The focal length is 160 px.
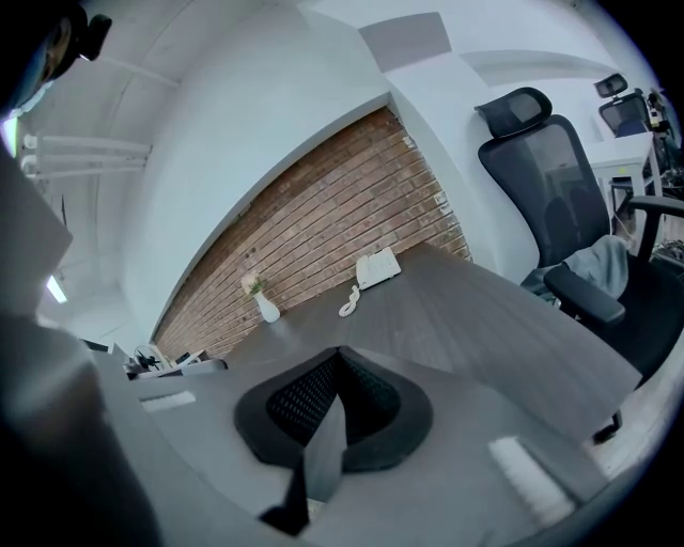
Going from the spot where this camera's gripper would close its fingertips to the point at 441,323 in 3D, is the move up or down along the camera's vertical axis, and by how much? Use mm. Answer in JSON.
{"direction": "down", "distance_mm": 44}

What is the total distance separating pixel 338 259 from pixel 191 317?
6.114 feet

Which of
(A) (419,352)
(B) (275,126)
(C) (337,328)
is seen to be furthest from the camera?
(B) (275,126)

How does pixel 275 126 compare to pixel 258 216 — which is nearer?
pixel 275 126

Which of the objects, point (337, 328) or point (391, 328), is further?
point (337, 328)

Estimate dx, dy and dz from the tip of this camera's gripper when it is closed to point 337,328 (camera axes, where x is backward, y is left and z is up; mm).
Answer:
(-365, 2, -124)

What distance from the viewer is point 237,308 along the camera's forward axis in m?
1.162

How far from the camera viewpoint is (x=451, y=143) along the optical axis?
44.7 centimetres

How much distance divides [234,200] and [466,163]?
3.617 feet

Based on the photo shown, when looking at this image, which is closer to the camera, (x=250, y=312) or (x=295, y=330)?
(x=295, y=330)

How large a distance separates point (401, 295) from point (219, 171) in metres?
1.122

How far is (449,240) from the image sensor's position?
0.729 m

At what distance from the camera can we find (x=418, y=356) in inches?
8.98

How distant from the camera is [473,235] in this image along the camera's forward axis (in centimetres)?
61.2

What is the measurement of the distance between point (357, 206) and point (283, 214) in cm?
42.1

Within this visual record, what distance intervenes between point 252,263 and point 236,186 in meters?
0.496

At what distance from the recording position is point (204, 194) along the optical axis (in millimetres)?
781

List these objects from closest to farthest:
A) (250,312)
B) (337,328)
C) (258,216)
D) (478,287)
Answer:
1. (478,287)
2. (337,328)
3. (258,216)
4. (250,312)

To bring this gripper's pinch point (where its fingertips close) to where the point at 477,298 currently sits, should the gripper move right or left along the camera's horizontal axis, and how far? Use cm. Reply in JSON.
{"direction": "right", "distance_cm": 26.7}

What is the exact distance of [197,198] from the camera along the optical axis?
2.619 feet

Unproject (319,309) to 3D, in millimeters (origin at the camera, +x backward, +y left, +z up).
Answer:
(-725, 97, -180)

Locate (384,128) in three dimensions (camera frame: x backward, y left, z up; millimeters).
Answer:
(-638, -220, 707)

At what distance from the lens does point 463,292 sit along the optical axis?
0.953 ft

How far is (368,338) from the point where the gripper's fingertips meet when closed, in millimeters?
273

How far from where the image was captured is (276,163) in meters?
0.662

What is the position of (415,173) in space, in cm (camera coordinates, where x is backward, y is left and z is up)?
(-67.7, -36.6, 47.2)

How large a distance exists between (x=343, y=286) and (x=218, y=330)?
141.4 cm
